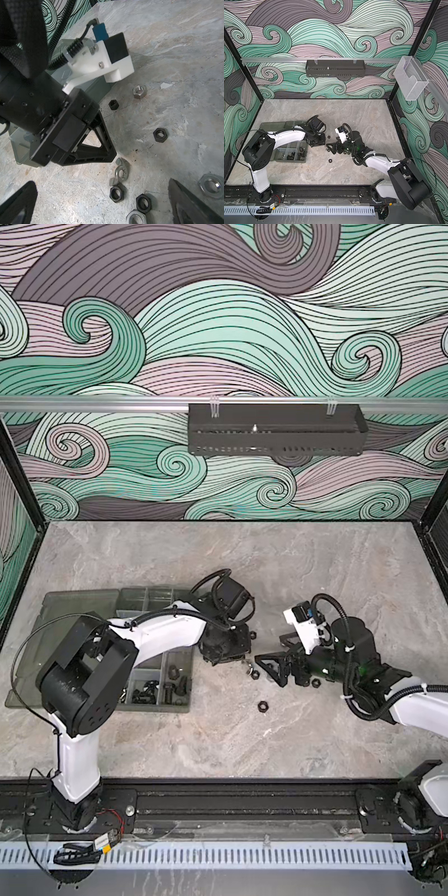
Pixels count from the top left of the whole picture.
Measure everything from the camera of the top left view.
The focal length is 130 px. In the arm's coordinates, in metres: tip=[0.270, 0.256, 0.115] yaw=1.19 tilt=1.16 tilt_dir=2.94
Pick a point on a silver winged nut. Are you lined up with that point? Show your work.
Silver winged nut: at (121, 169)
Where the gripper would land if lowered vertically: (131, 203)
Error right in the image ~ -0.006 m
Error up in the image ~ 0.039 m
Image right, in the arm's axes = (cos(yaw), sin(yaw)) = (cos(1.19), sin(1.19)) = (0.372, 0.928)
Image up, in the arm's axes = (-sin(yaw), cos(yaw)) = (-0.928, 0.372)
Move = error right * image right + error up * image up = -0.006 * (0.372, 0.928) + 0.039 * (-0.928, 0.372) = (-0.038, 0.009) m
Target = tip + move = (0.270, 0.256) + (-0.038, 0.009) = (0.232, 0.265) m
Distance to move = sqrt((-0.038)**2 + 0.009**2) = 0.039 m
Lined up (within 0.02 m)? 0.039 >= 0.02, so no
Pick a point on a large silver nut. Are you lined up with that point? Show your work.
Large silver nut: at (212, 185)
Where the gripper would land if lowered vertically: (131, 203)
Error right in the image ~ 0.095 m
Error up in the image ~ 0.012 m
Image right, in the arm's axes = (cos(yaw), sin(yaw)) = (cos(1.19), sin(1.19)) = (0.372, 0.928)
Image up, in the arm's axes = (-sin(yaw), cos(yaw)) = (-0.928, 0.372)
Move = error right * image right + error up * image up = 0.095 * (0.372, 0.928) + 0.012 * (-0.928, 0.372) = (0.024, 0.093) m
Target = tip + move = (0.270, 0.256) + (0.024, 0.093) = (0.294, 0.349) m
Distance to move = sqrt(0.024**2 + 0.093**2) = 0.096 m
Lined up (within 0.02 m)? 0.096 >= 0.02, so no
